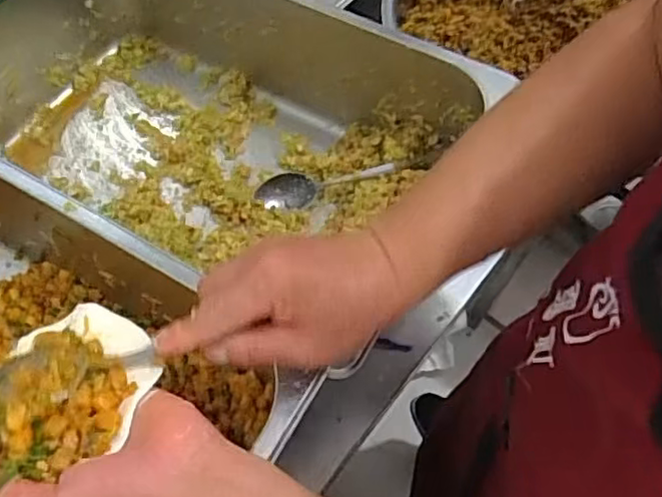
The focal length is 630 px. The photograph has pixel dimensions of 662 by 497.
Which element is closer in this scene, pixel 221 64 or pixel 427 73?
pixel 427 73

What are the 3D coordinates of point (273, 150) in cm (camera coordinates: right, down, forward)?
(-6.6, -11.1, 70.0)

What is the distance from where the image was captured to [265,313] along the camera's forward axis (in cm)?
35.0

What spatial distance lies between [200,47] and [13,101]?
225 millimetres

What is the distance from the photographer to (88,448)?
1.071ft

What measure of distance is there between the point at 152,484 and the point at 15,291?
36.7cm

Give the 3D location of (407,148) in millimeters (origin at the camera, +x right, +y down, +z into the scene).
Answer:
(77, -104, 650)

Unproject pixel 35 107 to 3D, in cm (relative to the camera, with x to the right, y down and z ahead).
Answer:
(-34.9, -16.7, 71.1)

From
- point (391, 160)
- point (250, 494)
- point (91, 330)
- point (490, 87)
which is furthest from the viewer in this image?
point (391, 160)

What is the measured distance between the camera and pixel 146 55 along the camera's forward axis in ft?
2.523

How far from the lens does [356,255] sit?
1.205 ft

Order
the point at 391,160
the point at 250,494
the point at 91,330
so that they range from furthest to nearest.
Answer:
the point at 391,160 → the point at 91,330 → the point at 250,494

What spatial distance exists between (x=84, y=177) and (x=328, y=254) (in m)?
0.429

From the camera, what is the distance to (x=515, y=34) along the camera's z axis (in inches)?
30.00

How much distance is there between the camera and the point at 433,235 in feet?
1.250

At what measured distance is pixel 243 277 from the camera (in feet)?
1.143

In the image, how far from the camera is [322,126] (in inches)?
28.43

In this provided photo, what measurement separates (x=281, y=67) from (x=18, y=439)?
19.61 inches

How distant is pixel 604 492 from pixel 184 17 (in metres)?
0.645

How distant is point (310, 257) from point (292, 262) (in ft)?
0.038

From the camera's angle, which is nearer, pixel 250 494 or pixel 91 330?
pixel 250 494

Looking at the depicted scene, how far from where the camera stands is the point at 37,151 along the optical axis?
0.699 metres

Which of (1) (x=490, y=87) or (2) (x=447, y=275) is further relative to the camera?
(1) (x=490, y=87)
